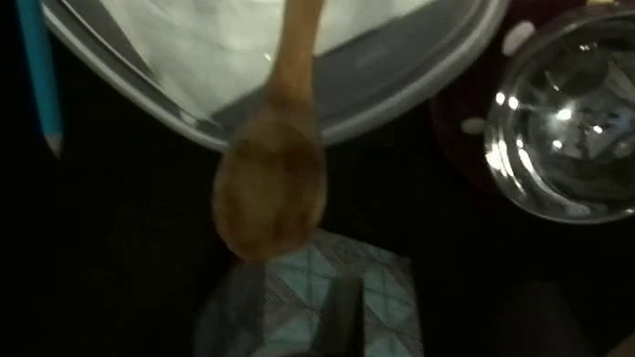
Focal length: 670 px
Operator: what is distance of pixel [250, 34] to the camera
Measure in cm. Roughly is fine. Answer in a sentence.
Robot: The depth of pixel [250, 34] is 35 cm.
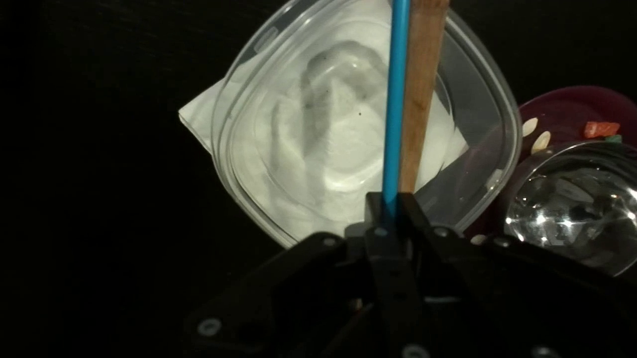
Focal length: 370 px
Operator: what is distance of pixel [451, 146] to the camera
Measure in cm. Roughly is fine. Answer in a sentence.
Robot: The depth of pixel [451, 146] is 30 cm.
